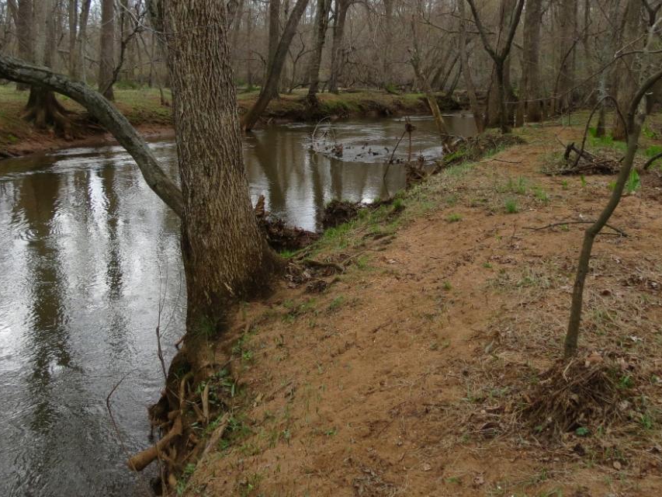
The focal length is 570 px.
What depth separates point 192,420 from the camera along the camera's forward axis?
4.11 m

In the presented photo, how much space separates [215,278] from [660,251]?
3.79 m

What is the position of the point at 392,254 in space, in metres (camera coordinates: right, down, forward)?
(0.63, 0.06, 5.85)

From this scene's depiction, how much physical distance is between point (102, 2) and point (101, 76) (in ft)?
8.14

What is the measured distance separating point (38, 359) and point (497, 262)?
437 centimetres

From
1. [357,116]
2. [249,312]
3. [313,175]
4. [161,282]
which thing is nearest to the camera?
[249,312]

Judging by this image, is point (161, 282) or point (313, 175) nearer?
point (161, 282)

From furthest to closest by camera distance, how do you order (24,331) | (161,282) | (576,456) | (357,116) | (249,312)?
1. (357,116)
2. (161,282)
3. (24,331)
4. (249,312)
5. (576,456)

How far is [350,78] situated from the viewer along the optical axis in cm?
3009

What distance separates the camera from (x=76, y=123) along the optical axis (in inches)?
764

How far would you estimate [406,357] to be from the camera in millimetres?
3870

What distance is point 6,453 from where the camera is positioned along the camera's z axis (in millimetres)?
4248

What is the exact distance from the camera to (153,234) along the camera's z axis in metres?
9.27

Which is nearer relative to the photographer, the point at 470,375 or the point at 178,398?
the point at 470,375

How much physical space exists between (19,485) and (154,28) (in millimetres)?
3613

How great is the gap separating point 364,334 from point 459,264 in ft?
4.30

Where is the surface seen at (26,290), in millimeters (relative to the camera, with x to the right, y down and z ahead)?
(-3654, 499, 7046)

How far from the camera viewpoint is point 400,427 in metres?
3.18

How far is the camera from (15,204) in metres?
11.1

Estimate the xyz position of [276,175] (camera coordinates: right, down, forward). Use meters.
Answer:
(-1.32, -1.79, 14.05)

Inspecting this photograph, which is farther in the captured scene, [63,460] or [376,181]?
[376,181]

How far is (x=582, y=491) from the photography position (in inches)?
93.5

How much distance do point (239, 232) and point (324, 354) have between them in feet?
4.72
